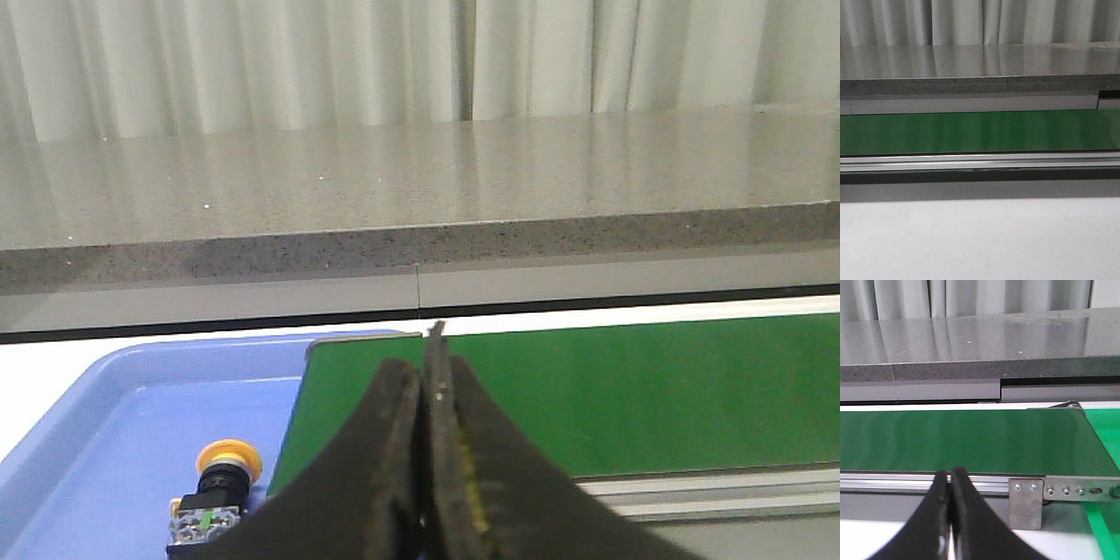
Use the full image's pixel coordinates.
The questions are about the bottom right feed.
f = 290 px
A grasp on the metal bracket located at 1026,504 requires a jaw opening of about thirty-two millimetres.
The distance between the camera and the metal bracket located at 1026,504 comes out to two hundred eighty-six millimetres.
